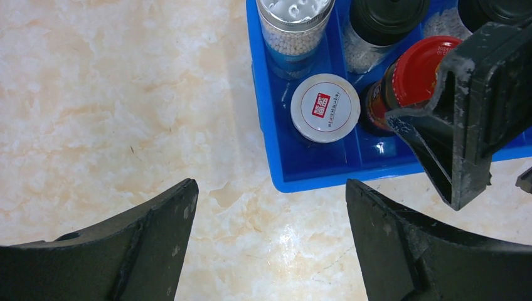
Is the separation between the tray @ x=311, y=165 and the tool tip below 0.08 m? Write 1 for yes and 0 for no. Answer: 0
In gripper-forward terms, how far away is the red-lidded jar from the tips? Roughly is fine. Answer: About 0.08 m
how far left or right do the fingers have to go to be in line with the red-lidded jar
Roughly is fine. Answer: Right: 0.10 m
